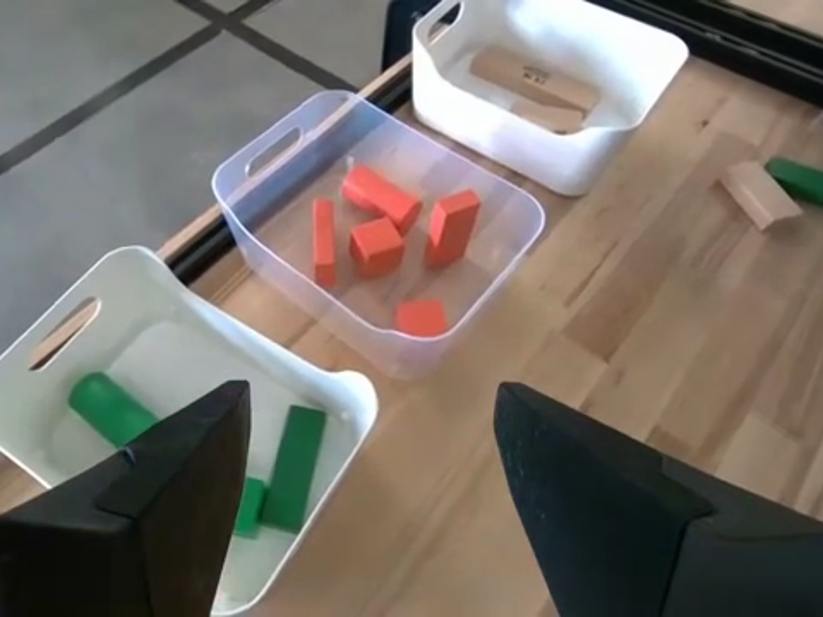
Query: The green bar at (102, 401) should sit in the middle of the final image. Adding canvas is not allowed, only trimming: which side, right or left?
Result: right
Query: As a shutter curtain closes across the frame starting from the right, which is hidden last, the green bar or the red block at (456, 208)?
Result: the green bar
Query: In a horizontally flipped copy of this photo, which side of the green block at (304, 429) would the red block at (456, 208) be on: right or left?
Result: left
